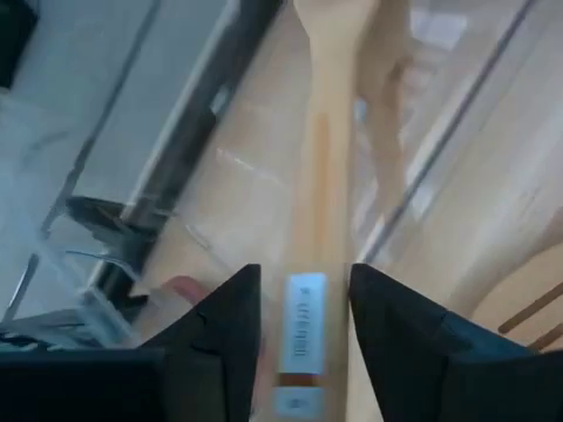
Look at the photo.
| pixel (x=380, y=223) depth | 20.1cm |
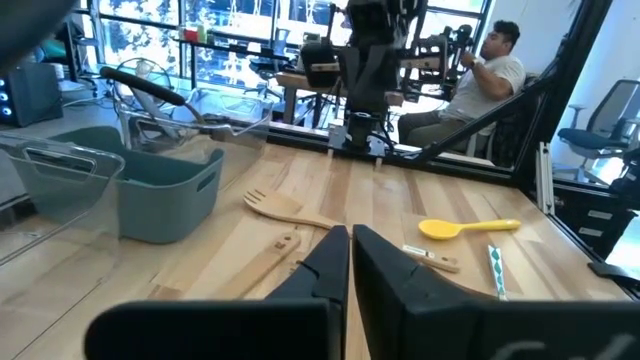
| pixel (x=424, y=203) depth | 56.5cm |
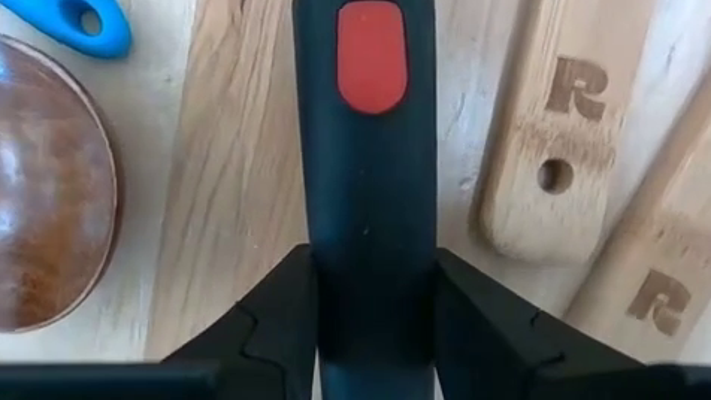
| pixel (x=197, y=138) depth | 10.7cm |
